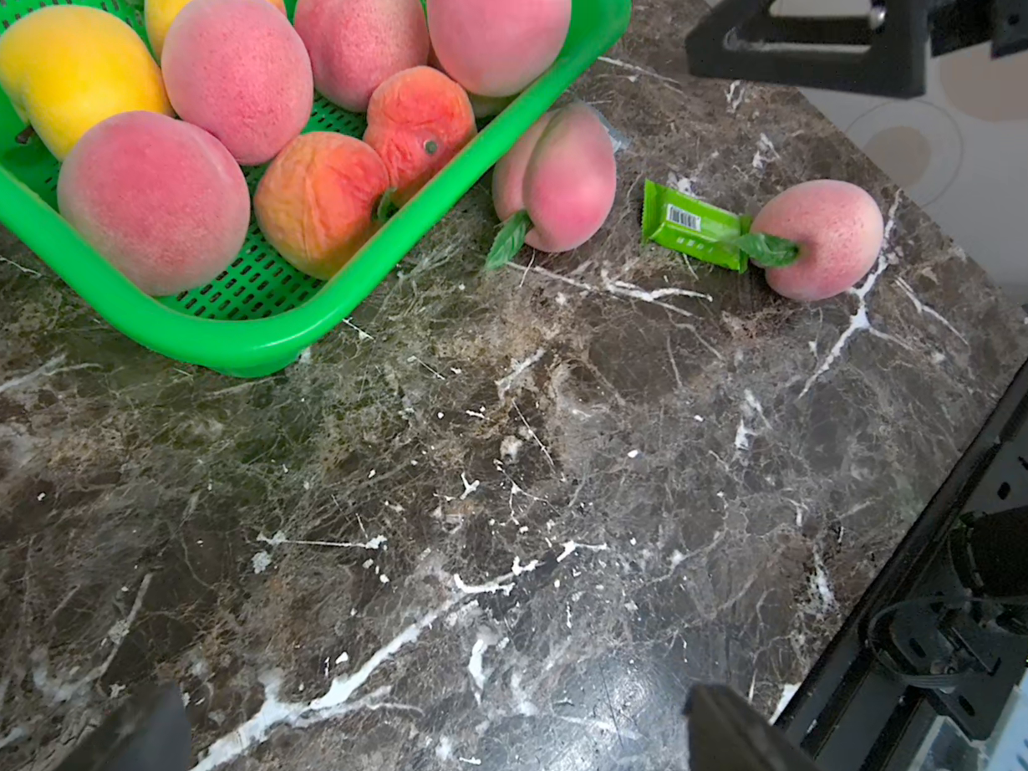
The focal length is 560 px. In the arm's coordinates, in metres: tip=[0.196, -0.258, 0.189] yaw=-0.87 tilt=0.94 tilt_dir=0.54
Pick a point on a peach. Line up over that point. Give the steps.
Peach: pixel (151, 183)
Going straight down, the gripper lands at: (344, 692)
Offset right in the image ~ -0.101 m
Offset up in the image ~ 0.184 m
Image right, in the arm's axes = (cos(yaw), sin(yaw)) = (cos(-0.87), sin(-0.87)) = (0.645, -0.764)
Image up, in the arm's axes = (-sin(yaw), cos(yaw)) = (0.764, 0.645)
Move = offset right * image right + offset up * image up = -0.101 * (0.645, -0.764) + 0.184 * (0.764, 0.645) = (0.075, 0.196) m
New position = tip + move = (0.196, -0.258) + (0.075, 0.196) = (0.271, -0.062) m
Length of the move = sqrt(0.075**2 + 0.196**2) = 0.210 m
Lined up before moving (within 0.02 m)? 0.210 >= 0.02, so no
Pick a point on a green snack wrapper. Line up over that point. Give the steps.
Green snack wrapper: pixel (686, 225)
Going straight down, the gripper lands at: (344, 692)
Offset right in the image ~ 0.222 m
Offset up in the image ~ 0.279 m
Image right, in the arm's axes = (cos(yaw), sin(yaw)) = (cos(-0.87), sin(-0.87)) = (0.645, -0.764)
Image up, in the arm's axes = (-sin(yaw), cos(yaw)) = (0.764, 0.645)
Move = offset right * image right + offset up * image up = 0.222 * (0.645, -0.764) + 0.279 * (0.764, 0.645) = (0.356, 0.010) m
New position = tip + move = (0.196, -0.258) + (0.356, 0.010) = (0.552, -0.248) m
Length of the move = sqrt(0.356**2 + 0.010**2) = 0.356 m
Lined up before moving (within 0.02 m)? 0.356 >= 0.02, so no
